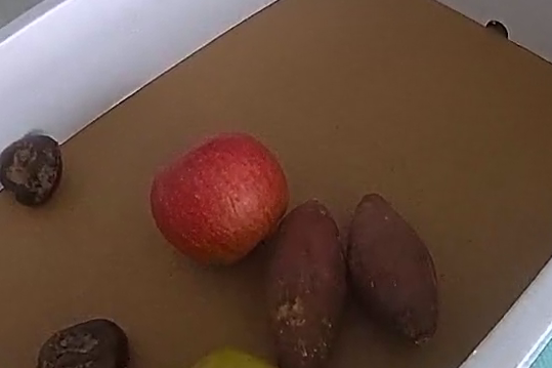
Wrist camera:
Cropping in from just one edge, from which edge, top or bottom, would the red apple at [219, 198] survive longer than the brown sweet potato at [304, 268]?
Bottom
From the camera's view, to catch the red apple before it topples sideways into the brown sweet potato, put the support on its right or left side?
Right
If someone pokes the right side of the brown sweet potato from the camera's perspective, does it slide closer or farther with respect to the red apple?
Closer
